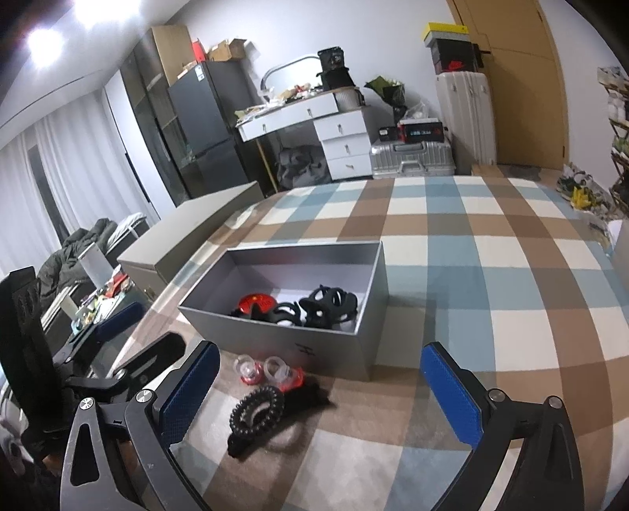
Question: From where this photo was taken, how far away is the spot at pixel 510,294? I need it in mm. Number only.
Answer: 187

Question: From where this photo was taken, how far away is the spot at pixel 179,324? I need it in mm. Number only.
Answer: 294

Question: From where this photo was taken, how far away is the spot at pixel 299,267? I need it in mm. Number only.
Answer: 253

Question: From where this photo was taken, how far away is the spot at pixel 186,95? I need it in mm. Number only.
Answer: 1391

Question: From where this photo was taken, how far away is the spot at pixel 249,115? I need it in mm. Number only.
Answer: 1531

